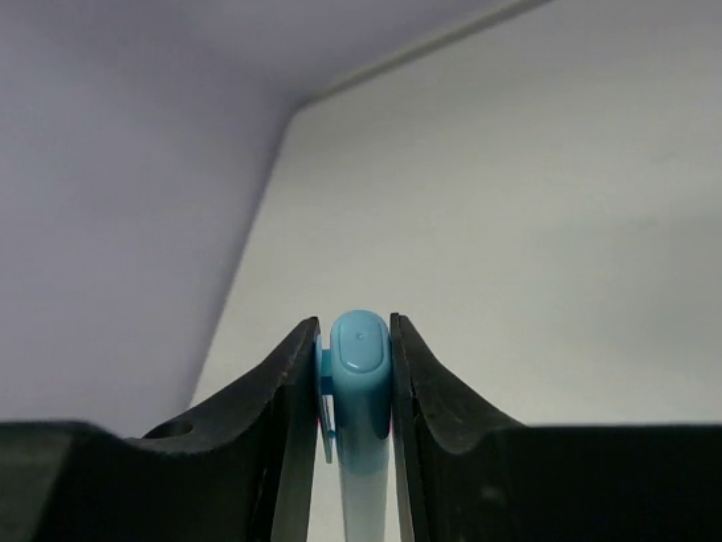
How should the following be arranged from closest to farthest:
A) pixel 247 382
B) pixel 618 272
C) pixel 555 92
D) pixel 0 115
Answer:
pixel 247 382 → pixel 618 272 → pixel 555 92 → pixel 0 115

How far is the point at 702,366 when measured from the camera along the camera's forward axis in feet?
0.944

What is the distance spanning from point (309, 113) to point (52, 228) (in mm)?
414

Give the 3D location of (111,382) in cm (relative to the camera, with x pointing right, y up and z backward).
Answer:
(-36.2, -16.2, -77.0)

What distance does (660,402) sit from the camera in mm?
299

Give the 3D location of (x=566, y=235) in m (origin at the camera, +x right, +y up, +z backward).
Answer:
(0.155, 0.027, -0.389)

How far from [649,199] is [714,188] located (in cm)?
4.0

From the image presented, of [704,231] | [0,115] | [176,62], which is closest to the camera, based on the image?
[704,231]

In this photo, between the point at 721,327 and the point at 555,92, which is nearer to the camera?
the point at 721,327

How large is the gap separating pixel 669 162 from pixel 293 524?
35.2 centimetres

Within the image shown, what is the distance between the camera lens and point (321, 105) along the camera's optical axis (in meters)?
0.827

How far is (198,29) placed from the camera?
0.800 meters

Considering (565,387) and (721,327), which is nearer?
(721,327)

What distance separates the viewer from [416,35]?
66.4 cm

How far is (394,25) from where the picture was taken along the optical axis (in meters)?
0.667

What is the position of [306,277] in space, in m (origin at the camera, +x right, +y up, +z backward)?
(-0.069, -0.008, -0.668)

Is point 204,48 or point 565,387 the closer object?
point 565,387

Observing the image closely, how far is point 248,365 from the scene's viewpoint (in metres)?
0.704

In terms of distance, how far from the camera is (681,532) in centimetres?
2.9

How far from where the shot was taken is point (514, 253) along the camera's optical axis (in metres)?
0.422

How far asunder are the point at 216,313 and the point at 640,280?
0.662 m

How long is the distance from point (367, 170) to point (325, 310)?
0.181 meters
